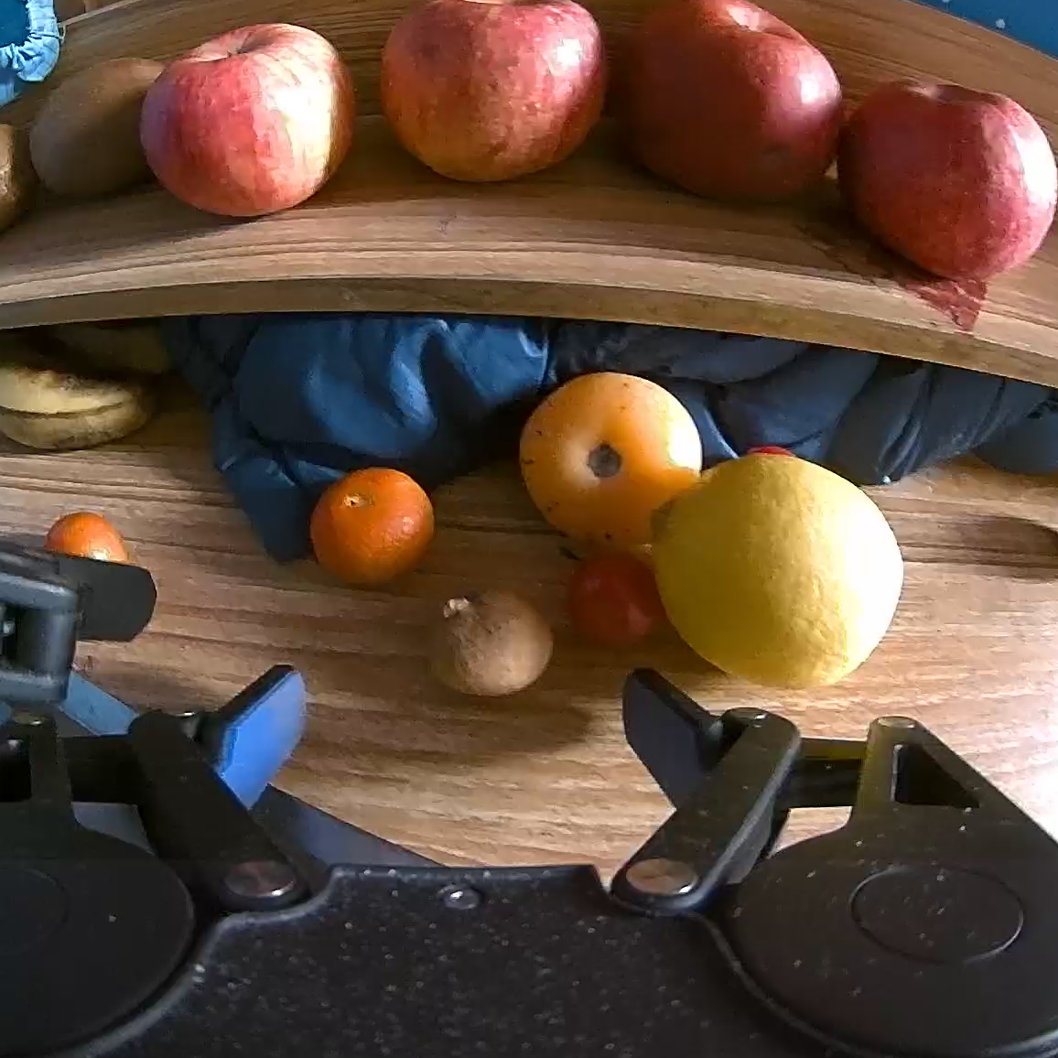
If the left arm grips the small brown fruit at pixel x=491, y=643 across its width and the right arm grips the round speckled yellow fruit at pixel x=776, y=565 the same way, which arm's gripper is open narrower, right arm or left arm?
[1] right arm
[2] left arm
[2]
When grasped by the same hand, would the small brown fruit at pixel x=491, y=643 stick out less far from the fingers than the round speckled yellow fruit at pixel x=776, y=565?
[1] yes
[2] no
[1]
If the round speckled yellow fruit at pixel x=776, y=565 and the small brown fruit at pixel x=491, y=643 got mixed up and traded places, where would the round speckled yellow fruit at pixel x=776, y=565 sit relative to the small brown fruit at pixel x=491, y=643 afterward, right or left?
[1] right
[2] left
[2]
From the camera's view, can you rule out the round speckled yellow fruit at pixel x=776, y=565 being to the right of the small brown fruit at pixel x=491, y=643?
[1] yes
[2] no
[2]
